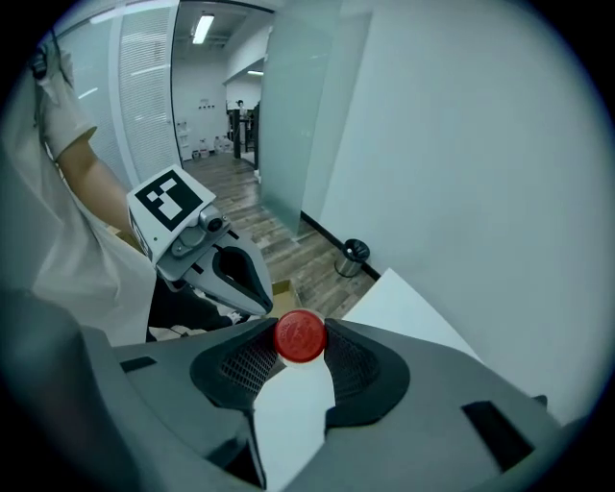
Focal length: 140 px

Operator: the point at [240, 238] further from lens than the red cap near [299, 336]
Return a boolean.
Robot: True
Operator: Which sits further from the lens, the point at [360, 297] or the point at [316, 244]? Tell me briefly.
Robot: The more distant is the point at [316, 244].
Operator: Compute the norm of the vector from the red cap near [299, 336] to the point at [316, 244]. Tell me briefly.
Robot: Roughly 1.507 metres.
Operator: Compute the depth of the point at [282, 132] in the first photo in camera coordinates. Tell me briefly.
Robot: It's 1.079 metres away.
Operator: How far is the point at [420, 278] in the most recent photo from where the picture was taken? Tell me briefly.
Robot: It's roughly 0.997 metres from the lens.
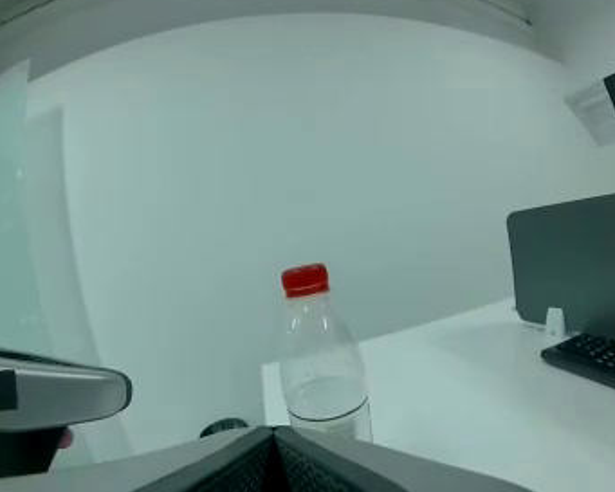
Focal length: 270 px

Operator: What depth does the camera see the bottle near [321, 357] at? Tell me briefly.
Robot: 0.167 metres or so.
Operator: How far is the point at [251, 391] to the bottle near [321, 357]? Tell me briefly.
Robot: Around 1.269 metres, point to point.
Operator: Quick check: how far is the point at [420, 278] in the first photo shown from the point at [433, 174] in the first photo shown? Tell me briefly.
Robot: ~0.792 metres
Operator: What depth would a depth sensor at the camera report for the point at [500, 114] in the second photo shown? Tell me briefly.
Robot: That's 1.749 metres.
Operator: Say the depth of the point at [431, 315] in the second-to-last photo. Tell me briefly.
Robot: Somewhere near 0.380 metres.
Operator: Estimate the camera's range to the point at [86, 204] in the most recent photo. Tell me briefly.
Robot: That's 1.148 metres.
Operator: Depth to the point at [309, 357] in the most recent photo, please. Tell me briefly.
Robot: 0.168 metres, roughly.
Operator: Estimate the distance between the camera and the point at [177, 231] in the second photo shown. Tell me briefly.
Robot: Maybe 1.225 metres.
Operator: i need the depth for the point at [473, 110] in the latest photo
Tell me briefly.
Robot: Its depth is about 1.688 metres.
